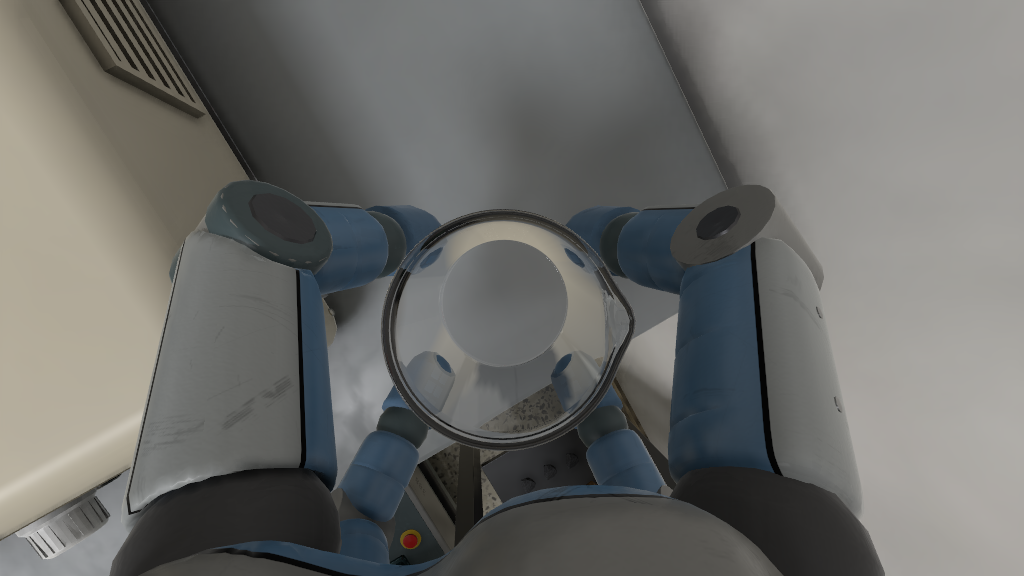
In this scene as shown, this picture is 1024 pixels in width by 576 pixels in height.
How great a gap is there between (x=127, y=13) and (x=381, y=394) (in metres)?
0.23

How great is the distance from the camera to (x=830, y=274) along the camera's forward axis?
25.8cm

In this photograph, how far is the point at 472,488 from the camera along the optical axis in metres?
0.84

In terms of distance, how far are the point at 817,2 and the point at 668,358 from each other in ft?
1.72

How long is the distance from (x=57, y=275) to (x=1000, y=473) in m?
0.43

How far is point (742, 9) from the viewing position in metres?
0.22

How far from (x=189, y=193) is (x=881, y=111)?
0.30 metres

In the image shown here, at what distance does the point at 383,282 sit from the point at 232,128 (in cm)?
13.0

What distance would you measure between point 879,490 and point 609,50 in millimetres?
397

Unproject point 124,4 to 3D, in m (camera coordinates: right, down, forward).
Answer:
(-0.182, -0.133, 0.190)

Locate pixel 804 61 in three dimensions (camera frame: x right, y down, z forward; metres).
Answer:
(0.146, -0.113, 0.203)

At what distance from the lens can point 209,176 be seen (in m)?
0.19

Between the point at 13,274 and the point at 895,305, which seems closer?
the point at 13,274

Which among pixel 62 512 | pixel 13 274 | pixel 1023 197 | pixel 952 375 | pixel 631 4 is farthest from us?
pixel 631 4

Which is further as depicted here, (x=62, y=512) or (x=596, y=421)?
(x=62, y=512)

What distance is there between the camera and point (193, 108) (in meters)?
0.20

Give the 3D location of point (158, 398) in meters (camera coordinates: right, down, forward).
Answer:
(-0.045, 0.014, 0.051)

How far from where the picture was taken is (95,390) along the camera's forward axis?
0.13 m

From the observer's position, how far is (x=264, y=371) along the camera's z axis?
0.179ft

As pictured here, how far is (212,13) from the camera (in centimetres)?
24.4

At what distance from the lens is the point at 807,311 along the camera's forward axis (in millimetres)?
62

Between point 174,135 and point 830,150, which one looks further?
point 830,150

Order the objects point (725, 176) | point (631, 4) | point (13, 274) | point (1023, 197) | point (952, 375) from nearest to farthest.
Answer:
1. point (13, 274)
2. point (1023, 197)
3. point (952, 375)
4. point (631, 4)
5. point (725, 176)
